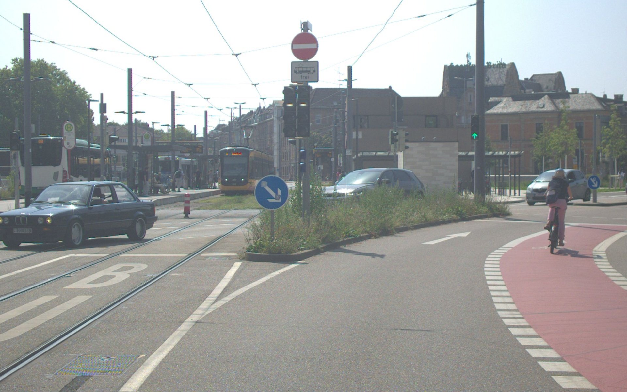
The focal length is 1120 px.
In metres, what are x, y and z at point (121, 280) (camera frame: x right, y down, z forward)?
(-2.57, 1.19, 15.19)

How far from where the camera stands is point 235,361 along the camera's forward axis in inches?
350

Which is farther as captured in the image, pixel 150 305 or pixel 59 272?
pixel 59 272

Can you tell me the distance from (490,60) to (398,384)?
29.4 metres

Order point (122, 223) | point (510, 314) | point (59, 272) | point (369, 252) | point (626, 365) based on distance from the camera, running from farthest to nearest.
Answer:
point (122, 223), point (369, 252), point (59, 272), point (510, 314), point (626, 365)

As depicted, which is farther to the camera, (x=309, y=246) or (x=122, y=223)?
(x=122, y=223)

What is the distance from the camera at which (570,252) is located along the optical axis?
2161cm

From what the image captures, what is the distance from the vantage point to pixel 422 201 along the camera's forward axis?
3219 cm

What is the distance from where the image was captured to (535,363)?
29.4ft

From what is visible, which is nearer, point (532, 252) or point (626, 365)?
point (626, 365)

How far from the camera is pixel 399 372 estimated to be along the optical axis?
8496 millimetres

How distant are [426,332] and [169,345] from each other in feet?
8.54

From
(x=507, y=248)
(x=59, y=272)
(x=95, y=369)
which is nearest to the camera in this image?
(x=95, y=369)

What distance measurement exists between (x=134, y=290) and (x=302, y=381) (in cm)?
626

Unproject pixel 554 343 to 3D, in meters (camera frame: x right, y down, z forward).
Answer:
(2.21, 1.36, 10.15)

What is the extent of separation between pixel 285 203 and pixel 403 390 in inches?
459

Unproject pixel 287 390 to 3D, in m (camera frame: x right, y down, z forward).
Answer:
(-0.16, 1.36, 7.73)

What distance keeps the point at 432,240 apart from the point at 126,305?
41.5 ft

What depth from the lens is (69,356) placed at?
8.99 metres

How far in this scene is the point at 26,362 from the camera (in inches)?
345

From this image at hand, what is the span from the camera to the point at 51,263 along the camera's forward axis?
18076 millimetres

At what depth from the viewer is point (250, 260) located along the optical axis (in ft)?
60.4

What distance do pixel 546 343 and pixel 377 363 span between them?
212 centimetres
